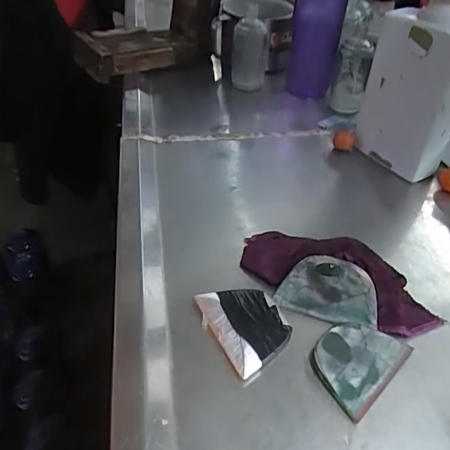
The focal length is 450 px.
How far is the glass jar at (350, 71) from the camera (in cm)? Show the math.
Edges: (359, 38), (340, 113)
Physical size ≈ 12.0 cm
Size in pixels = √((359 - 340)² + (113 - 38)²) = 77 px
Distance from the camera = focal length × physical size / size in pixels = 450 × 12.0 / 77 = 70.1 cm
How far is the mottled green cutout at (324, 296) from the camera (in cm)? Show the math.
Edges: (273, 294), (377, 325)
Physical size ≈ 9.5 cm
Size in pixels = √((377 - 273)² + (325 - 294)²) = 109 px
Distance from the camera = focal length × physical size / size in pixels = 450 × 9.5 / 109 = 39.2 cm
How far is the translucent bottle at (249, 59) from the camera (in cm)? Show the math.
Edges: (250, 19), (247, 91)
Physical size ≈ 11.4 cm
Size in pixels = √((250 - 247)² + (91 - 19)²) = 72 px
Distance from the camera = focal length × physical size / size in pixels = 450 × 11.4 / 72 = 71.2 cm
